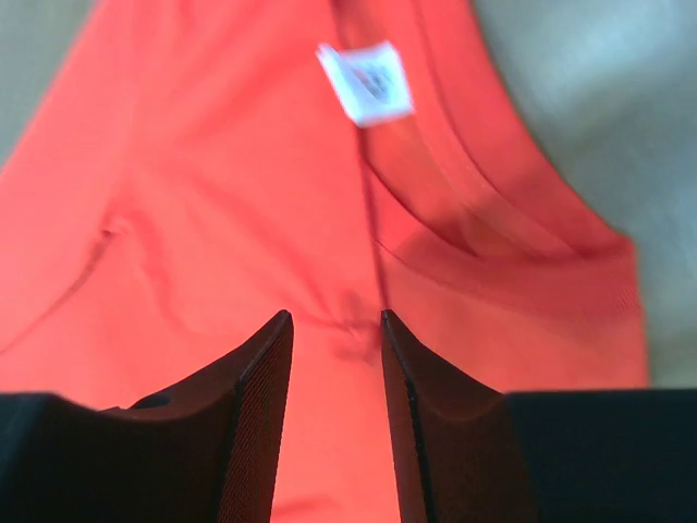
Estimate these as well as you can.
Q1. Which one is less deep in the scene, point (x=34, y=287) or point (x=211, y=193)?
A1. I'd say point (x=211, y=193).

Q2. Depth to point (x=81, y=329), please.
A2. It's roughly 34.2 centimeters from the lens.

Q3. what is distance of point (x=353, y=413) to the camera
A3. It's roughly 22.3 centimeters from the lens.

Q4. How far is point (x=407, y=276) from where the picture was taken?
A4. It's roughly 18.1 centimeters from the lens.

Q5. How much distance separates the camera from point (x=527, y=198)?
A5. About 14.7 centimeters from the camera.

Q6. What is the depth value of point (x=526, y=182)?
A6. Point (x=526, y=182) sits about 14.6 centimeters away.

Q7. how far point (x=526, y=182) from point (x=407, y=276)
A7. ~6.0 centimeters

